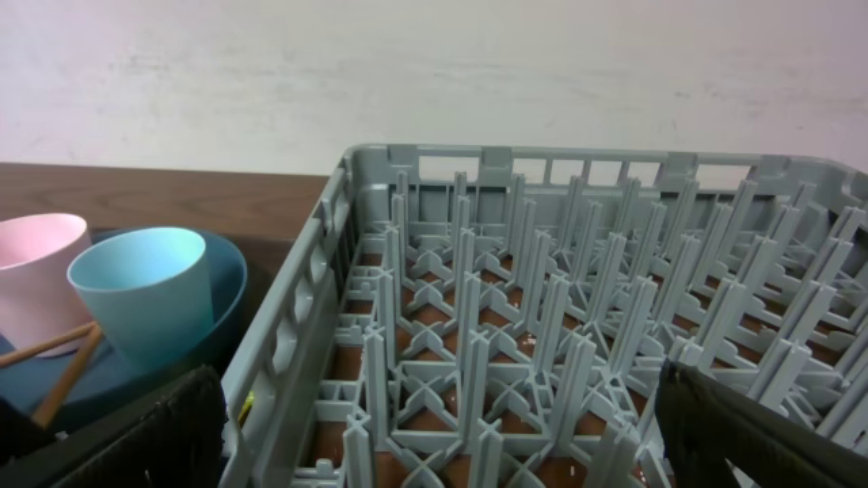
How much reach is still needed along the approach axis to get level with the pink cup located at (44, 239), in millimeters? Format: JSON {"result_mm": 208}
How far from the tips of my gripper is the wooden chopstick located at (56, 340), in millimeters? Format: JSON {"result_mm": 311}
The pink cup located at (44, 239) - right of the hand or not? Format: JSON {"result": false}
